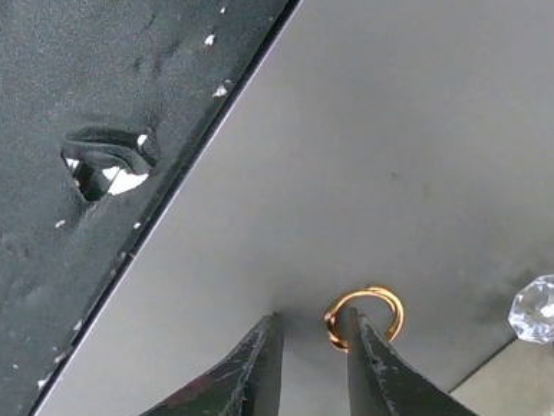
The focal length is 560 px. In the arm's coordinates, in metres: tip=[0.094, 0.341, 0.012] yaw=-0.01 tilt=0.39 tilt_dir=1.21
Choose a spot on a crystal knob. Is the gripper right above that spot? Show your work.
Crystal knob: pixel (547, 314)
Where the gripper would land: (313, 323)
Error right in the image ≈ 0.056 m
Error up in the image ≈ 0.012 m
Image right, in the arm's axes = (cos(yaw), sin(yaw)) = (cos(-0.01), sin(-0.01)) = (1.000, -0.010)
Image up, in the arm's axes = (-sin(yaw), cos(yaw)) = (0.010, 1.000)
Move = error right × image right + error up × image up = 0.056 × (1.000, -0.010) + 0.012 × (0.010, 1.000) = (0.056, 0.011) m
New position = tip + move = (0.094, 0.341) + (0.056, 0.011) = (0.150, 0.352) m
Distance to move = √(0.056² + 0.011²) = 0.057 m
Lined up (within 0.02 m)? 0.057 ≥ 0.02, so no
